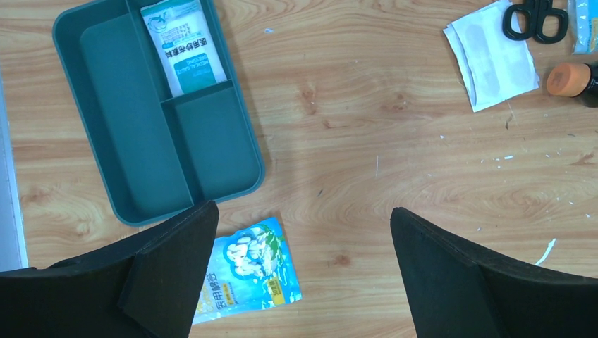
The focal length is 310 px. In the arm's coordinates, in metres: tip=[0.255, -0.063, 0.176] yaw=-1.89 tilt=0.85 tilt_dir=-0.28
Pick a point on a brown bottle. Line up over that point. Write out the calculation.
Brown bottle: pixel (572, 81)
Spot straight below the gripper: (311, 185)
Offset right in the image ≈ 0.227 m
Offset up in the image ≈ 0.099 m
Image right, in the arm's axes = (cos(yaw), sin(yaw)) = (cos(-1.89), sin(-1.89)) = (-0.314, -0.949)
Image up, in the arm's axes = (-sin(yaw), cos(yaw)) = (0.949, -0.314)
Move = offset right · image right + offset up · image up = 0.227 · (-0.314, -0.949) + 0.099 · (0.949, -0.314) = (0.023, -0.247) m
Goal = tip + move = (0.255, -0.063) + (0.023, -0.247) = (0.278, -0.310) m
Length of the move = √(0.023² + (-0.247)²) = 0.248 m
Lined up to begin with (within 0.02 m)? 0.248 ≥ 0.02, so no
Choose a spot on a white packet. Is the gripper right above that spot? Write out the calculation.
White packet: pixel (173, 17)
Spot straight below the gripper: (311, 185)
Offset right in the image ≈ -0.141 m
Offset up in the image ≈ 0.166 m
Image right, in the arm's axes = (cos(yaw), sin(yaw)) = (cos(-1.89), sin(-1.89)) = (-0.314, -0.949)
Image up, in the arm's axes = (-sin(yaw), cos(yaw)) = (0.949, -0.314)
Move = offset right · image right + offset up · image up = -0.141 · (-0.314, -0.949) + 0.166 · (0.949, -0.314) = (0.202, 0.082) m
Goal = tip + move = (0.255, -0.063) + (0.202, 0.082) = (0.457, 0.019) m
Length of the move = √(0.202² + 0.082²) = 0.218 m
Lined up (within 0.02 m)? 0.218 ≥ 0.02, so no
